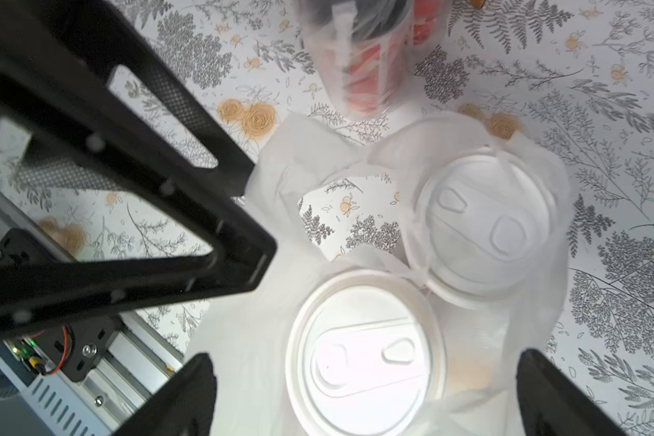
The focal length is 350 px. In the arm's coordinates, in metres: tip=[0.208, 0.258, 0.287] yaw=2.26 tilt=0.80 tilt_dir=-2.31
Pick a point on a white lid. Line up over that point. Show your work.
White lid: at (366, 347)
Going straight down, the gripper lands at: (388, 335)
Offset right in the image ≈ -0.011 m
Offset up in the image ≈ -0.006 m
Image right, in the arm's axes = (cos(yaw), sin(yaw)) = (cos(2.26), sin(2.26)) = (-0.636, 0.772)
Image up, in the arm's axes = (-sin(yaw), cos(yaw)) = (-0.772, -0.636)
Move = offset right · image right + offset up · image up = -0.011 · (-0.636, 0.772) + (-0.006) · (-0.772, -0.636) = (0.012, -0.005) m
Goal = tip + move = (0.208, 0.258) + (0.012, -0.005) = (0.220, 0.253) m
Length of the move = √(0.012² + (-0.005)²) = 0.013 m
Lined up before the move (within 0.02 m)? 0.013 < 0.02, so yes
